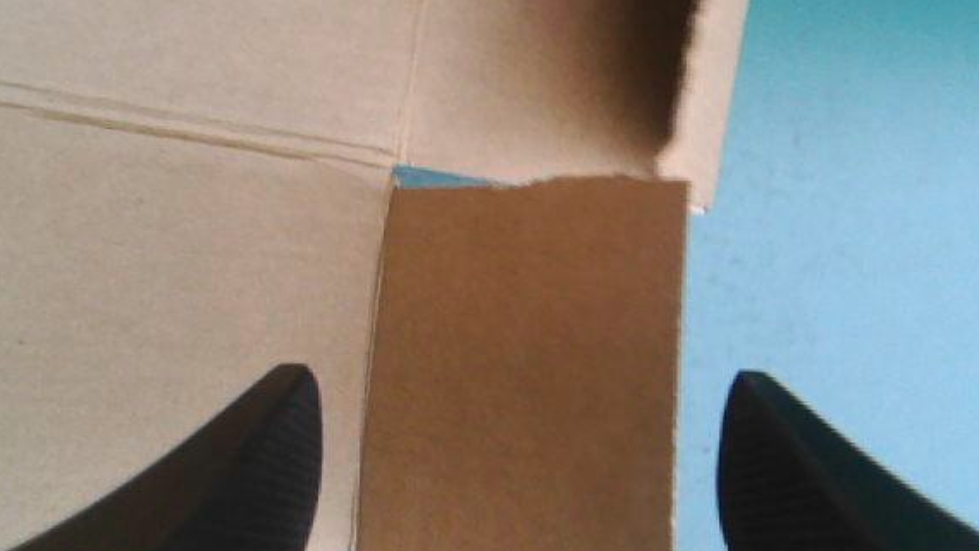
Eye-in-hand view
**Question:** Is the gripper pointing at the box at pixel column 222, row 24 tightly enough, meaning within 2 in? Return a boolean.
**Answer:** False

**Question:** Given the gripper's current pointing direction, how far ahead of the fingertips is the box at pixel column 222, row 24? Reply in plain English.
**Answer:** Measured along the approach axis, the fingertips are short of the box at pixel column 222, row 24 by 0.088 m.

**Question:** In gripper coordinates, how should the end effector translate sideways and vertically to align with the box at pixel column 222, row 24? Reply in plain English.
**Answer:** In the end effector's frame, pointing the fingers straight at the box at pixel column 222, row 24 calls for a shift of 0.066 m left and 0.044 m up.

